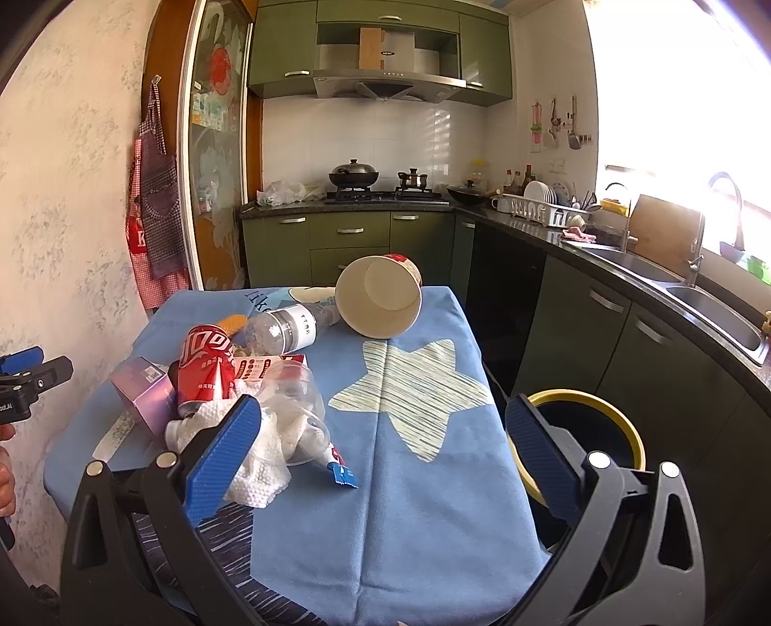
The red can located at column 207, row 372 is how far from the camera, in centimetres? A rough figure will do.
27 cm.

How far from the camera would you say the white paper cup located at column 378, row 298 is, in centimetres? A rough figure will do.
The camera is 47 cm from the white paper cup located at column 378, row 298.

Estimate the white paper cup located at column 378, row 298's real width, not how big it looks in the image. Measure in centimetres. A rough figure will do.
I'd put it at 14 cm.

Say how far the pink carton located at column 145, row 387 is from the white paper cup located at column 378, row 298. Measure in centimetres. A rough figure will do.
Around 35 cm, point to point.

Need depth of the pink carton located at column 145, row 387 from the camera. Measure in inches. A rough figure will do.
9 in, roughly.

